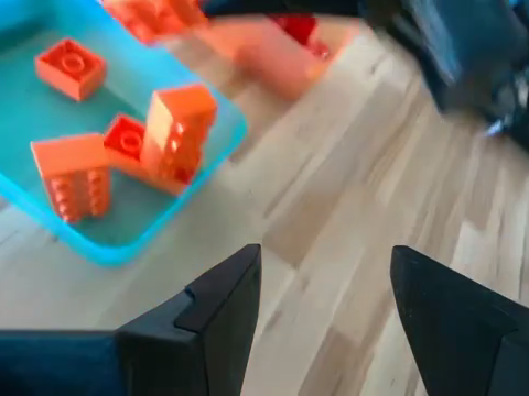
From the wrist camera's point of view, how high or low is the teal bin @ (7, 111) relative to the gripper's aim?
Up: 3.1 centimetres
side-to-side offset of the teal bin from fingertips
Left: 21.1 centimetres
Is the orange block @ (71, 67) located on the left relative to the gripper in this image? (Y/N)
Y
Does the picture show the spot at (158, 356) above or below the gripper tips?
Below
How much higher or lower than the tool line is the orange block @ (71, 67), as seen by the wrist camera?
Up: 5.9 centimetres
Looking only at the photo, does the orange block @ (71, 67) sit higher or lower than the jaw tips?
Higher
